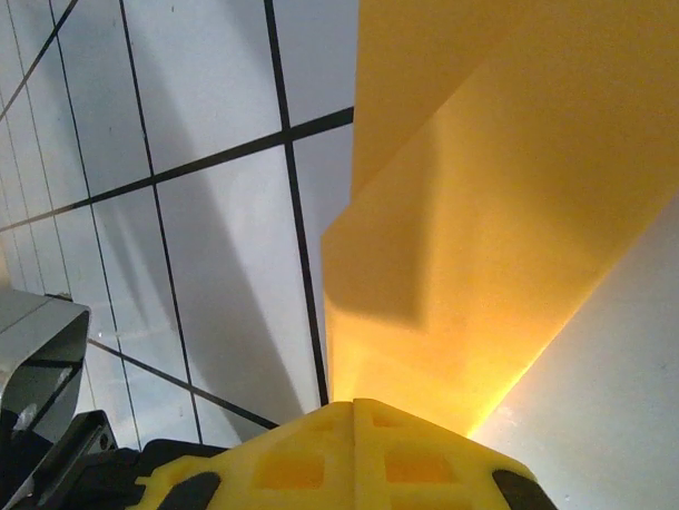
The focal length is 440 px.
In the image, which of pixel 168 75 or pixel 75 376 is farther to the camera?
pixel 168 75

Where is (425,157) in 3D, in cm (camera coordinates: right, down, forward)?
(1.5, -1.7, 7.9)

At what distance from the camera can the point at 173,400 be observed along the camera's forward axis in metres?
0.232

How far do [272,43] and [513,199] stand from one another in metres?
0.089

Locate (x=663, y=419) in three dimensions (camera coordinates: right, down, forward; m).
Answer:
(0.055, 0.028, 0.073)

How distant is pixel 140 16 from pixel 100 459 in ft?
0.556

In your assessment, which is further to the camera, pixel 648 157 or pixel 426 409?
pixel 426 409

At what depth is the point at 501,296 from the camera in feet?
0.263

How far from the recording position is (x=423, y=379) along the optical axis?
9.5 centimetres

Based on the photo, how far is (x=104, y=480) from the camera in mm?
135

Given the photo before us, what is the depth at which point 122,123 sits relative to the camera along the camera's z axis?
214 millimetres

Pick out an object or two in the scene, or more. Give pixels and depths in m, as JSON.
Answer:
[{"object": "paper", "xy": [510, 192], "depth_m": 0.072}]

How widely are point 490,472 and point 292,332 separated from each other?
0.091m

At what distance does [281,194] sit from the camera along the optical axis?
0.135 metres

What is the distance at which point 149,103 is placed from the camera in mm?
189

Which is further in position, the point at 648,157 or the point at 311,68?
the point at 311,68

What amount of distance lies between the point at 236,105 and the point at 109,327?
213mm

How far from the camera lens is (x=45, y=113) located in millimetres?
309
